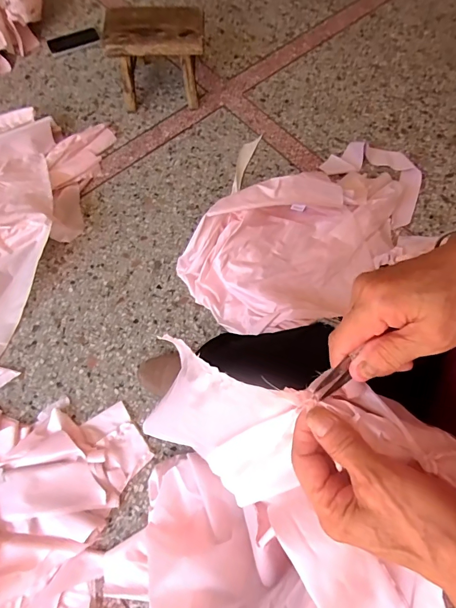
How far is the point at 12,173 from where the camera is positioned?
0.935m

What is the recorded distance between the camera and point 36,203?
34.35 inches

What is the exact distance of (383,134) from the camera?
106.9 centimetres

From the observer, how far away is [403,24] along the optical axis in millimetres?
1258

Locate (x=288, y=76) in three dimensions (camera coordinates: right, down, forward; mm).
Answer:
(183, -682, 1150)

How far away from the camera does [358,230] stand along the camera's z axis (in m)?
0.907

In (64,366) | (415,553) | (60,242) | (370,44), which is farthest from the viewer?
(370,44)

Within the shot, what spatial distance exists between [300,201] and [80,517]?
0.762 metres

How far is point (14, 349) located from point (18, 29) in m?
0.969

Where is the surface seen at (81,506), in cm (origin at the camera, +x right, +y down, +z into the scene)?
(-27.0, 37.1, 70.3)

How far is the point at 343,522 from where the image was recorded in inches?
9.52

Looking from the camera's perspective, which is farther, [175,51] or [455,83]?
[455,83]

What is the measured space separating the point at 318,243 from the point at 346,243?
68mm

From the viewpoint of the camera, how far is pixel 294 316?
2.521 feet

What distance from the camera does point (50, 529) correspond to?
68.7cm

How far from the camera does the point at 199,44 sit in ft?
3.114

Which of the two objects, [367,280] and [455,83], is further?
[455,83]

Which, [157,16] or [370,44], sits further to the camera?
[370,44]

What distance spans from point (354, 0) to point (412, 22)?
0.218 meters

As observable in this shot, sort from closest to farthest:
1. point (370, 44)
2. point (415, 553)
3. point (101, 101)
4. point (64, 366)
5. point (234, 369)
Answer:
point (415, 553) < point (234, 369) < point (64, 366) < point (101, 101) < point (370, 44)

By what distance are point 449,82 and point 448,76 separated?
21mm

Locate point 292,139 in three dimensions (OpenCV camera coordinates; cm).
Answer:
(17.9, -45.7, 106.3)

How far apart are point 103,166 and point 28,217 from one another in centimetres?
26.9
